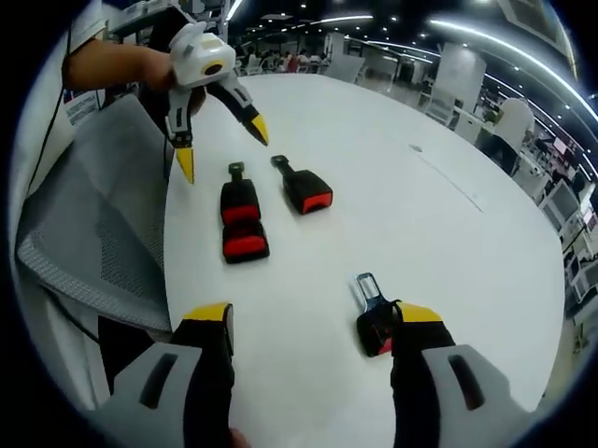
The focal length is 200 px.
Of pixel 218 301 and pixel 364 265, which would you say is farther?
pixel 364 265

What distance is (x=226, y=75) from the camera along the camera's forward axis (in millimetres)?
175

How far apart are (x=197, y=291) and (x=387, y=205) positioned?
315 millimetres

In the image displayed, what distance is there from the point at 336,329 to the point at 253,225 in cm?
14.7

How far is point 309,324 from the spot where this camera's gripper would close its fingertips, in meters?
0.072

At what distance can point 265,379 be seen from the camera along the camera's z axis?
14.0 cm

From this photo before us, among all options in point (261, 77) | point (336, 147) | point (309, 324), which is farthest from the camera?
point (261, 77)

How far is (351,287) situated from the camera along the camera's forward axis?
8.49 inches

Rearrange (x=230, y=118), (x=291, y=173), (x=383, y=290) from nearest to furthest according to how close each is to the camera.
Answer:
(x=383, y=290) < (x=291, y=173) < (x=230, y=118)

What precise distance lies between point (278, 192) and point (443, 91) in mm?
3262

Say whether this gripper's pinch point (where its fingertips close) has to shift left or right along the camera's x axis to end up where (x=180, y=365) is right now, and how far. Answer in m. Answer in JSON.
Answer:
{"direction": "left", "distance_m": 0.049}

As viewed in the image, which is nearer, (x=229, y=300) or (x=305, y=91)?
(x=229, y=300)

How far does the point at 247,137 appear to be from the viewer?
44.5 centimetres

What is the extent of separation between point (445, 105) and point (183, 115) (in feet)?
10.750

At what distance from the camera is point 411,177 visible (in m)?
0.401

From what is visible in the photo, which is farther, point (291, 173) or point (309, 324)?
point (291, 173)

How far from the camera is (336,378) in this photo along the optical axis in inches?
5.72

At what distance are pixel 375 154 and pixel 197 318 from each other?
0.472 metres

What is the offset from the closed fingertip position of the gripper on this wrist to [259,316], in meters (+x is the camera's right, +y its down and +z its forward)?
(-0.050, 0.034, 0.058)

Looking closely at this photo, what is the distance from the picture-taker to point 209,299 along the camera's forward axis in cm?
18.8

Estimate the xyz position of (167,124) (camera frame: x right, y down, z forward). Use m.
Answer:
(-0.175, -0.127, 0.186)

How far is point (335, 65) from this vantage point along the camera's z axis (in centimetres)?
125.7

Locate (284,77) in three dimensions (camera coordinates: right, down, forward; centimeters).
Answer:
(-13.8, -102.2, 110.5)

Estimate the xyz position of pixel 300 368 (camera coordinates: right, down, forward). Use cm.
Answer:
(-0.4, 13.8, 15.1)

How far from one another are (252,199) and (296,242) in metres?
0.080

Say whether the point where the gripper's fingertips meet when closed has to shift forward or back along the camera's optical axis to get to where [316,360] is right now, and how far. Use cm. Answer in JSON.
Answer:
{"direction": "forward", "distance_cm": 3.2}

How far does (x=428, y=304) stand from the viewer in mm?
202
